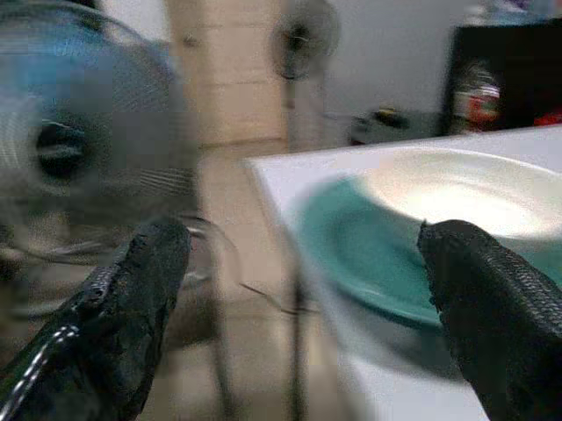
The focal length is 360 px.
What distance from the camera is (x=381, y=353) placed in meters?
0.23

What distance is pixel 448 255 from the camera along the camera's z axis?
0.08 metres

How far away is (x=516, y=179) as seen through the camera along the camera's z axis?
0.926 ft

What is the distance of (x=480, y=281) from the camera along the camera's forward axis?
7.3 centimetres

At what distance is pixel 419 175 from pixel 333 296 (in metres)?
0.13

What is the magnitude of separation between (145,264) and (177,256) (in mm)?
17

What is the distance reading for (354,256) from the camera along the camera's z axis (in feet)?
1.00

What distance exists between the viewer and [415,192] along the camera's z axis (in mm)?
310

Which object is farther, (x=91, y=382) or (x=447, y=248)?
(x=447, y=248)

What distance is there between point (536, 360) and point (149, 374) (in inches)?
2.79

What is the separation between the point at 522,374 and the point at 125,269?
76mm

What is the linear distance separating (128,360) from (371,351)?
198 mm

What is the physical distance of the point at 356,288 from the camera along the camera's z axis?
9.91 inches

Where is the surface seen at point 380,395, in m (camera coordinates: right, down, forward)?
(0.057, 0.109, 0.206)

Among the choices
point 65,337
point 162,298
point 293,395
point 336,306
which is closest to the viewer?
point 65,337

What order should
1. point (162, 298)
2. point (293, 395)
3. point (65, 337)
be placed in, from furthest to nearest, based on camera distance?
point (293, 395), point (162, 298), point (65, 337)

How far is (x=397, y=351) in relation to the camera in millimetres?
229

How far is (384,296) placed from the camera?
247 millimetres

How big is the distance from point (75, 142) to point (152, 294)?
621 mm

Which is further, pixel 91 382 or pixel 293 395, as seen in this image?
pixel 293 395

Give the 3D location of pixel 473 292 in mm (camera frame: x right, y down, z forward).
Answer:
(41, 18, 75)

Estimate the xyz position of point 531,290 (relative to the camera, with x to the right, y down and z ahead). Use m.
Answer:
(0.045, 0.015, 0.064)
